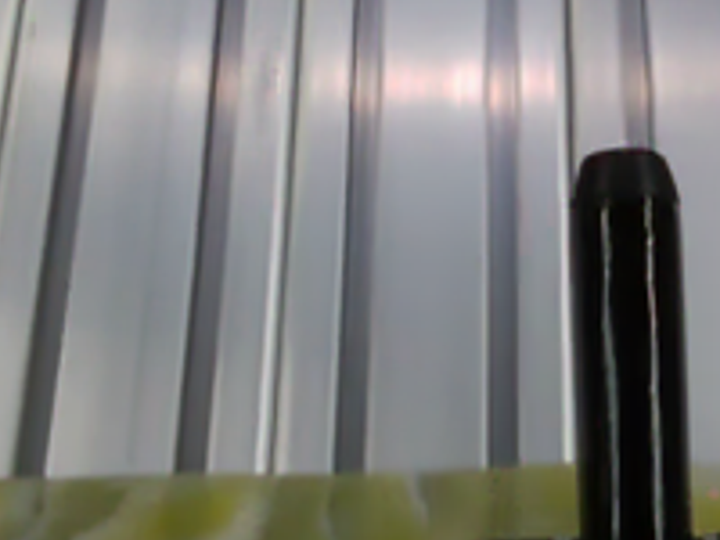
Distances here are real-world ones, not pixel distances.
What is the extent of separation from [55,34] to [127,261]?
3.07 inches

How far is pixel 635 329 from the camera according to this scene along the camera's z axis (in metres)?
0.166

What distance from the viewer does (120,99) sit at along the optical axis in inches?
19.17

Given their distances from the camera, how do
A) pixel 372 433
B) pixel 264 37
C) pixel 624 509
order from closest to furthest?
pixel 624 509 < pixel 372 433 < pixel 264 37

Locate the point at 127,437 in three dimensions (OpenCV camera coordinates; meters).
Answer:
(-0.059, 0.043, 0.446)

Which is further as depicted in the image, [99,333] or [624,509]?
[99,333]

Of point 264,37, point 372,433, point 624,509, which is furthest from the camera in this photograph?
point 264,37

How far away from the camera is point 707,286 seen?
0.448 meters

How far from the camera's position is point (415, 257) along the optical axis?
18.09 inches

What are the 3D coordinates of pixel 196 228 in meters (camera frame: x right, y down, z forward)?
(-0.045, -0.012, 0.468)

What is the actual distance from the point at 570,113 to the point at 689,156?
0.037m

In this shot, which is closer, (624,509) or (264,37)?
(624,509)

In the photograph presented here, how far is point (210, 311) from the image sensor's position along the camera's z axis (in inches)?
18.03

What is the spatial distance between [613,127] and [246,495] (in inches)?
5.74

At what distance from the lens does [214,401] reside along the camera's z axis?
447mm

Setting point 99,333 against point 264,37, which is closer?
point 99,333

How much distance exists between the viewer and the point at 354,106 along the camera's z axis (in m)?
0.480

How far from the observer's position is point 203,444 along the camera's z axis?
44.3 cm

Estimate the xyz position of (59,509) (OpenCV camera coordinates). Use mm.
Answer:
(-74, 60, 438)

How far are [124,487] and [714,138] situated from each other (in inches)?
7.42

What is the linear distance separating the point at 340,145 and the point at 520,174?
0.052m

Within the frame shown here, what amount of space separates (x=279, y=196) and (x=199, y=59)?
0.052 metres

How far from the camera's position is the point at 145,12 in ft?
1.633
